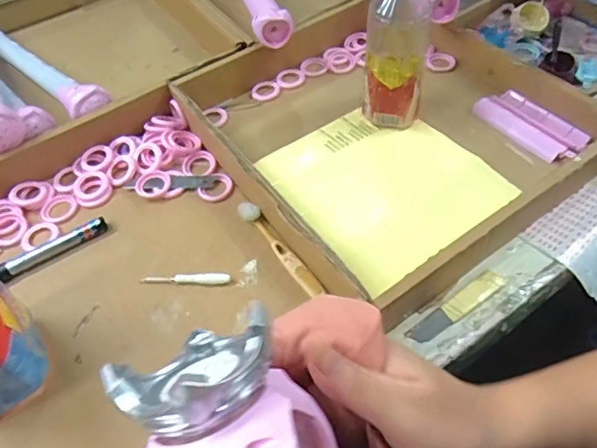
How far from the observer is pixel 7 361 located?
0.395 m

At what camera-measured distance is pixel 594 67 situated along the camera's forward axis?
630mm

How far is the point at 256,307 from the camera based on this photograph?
9.41 inches

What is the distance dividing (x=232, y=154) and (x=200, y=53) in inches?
10.04

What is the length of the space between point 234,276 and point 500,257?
252 mm

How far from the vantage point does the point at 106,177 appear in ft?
1.887

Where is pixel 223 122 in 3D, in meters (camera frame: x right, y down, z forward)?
(-0.091, -0.123, 0.621)

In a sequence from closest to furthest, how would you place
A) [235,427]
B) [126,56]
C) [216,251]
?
1. [235,427]
2. [216,251]
3. [126,56]

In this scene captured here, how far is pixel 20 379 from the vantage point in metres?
0.415

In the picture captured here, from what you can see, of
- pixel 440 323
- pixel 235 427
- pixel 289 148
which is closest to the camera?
pixel 235 427

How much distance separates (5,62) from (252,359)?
0.674 m

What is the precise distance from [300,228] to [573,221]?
0.899 ft

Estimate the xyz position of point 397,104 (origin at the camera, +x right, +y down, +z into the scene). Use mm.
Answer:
(110, -133, 566)

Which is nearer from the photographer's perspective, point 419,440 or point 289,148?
point 419,440

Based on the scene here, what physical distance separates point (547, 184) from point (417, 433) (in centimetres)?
31.1

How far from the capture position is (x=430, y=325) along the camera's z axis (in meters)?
0.457

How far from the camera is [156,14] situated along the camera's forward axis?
786mm

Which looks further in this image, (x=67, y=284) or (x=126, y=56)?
(x=126, y=56)

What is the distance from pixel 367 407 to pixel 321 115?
1.464 ft

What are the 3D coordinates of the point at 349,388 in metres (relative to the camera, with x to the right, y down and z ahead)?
(0.025, 0.080, 0.259)

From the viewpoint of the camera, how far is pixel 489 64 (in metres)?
0.625

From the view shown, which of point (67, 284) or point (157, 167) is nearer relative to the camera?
point (67, 284)

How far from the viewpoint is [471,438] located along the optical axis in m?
0.263
